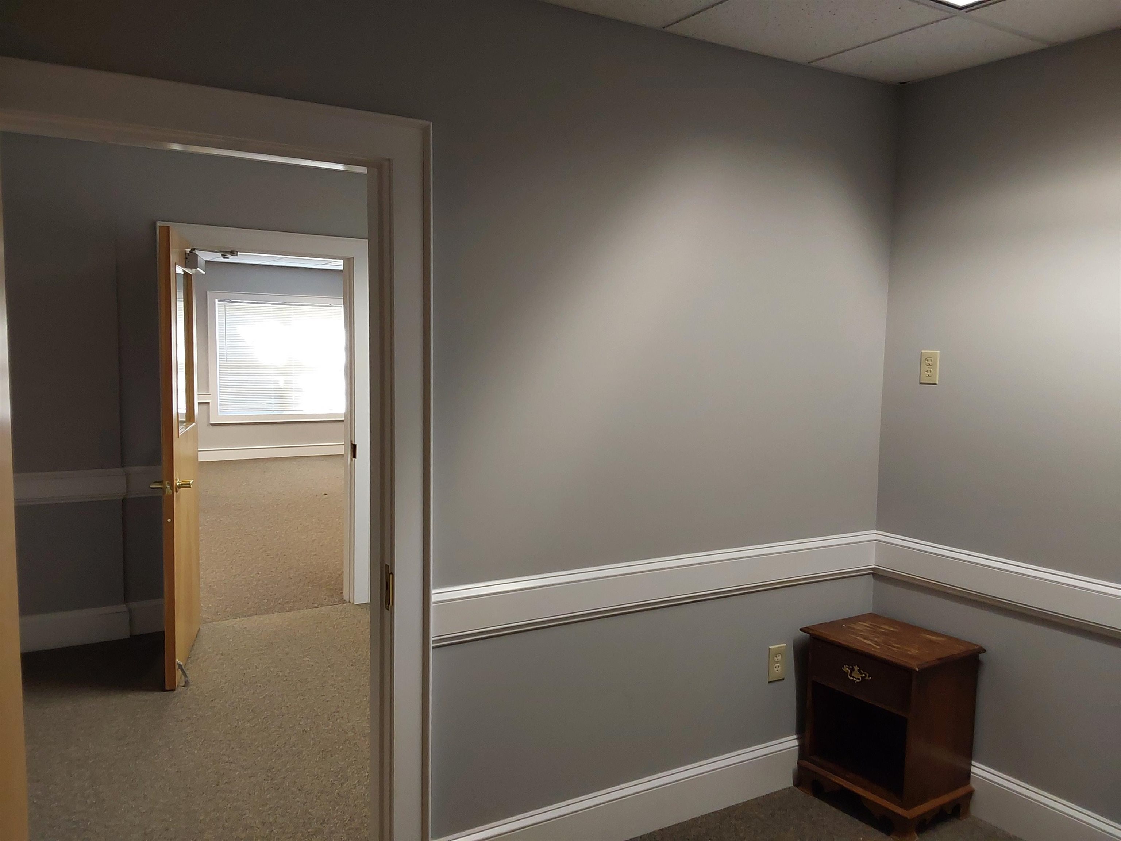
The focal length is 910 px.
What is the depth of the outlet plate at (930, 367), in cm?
315.0
